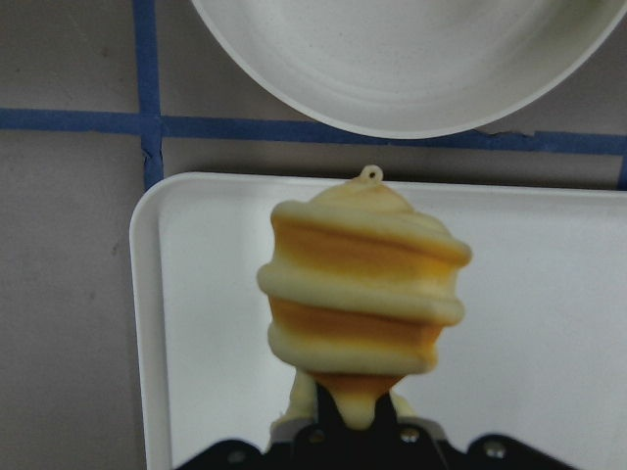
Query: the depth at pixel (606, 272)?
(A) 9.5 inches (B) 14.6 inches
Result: A
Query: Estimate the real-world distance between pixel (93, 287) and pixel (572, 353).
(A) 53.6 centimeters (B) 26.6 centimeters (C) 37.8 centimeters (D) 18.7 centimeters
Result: B
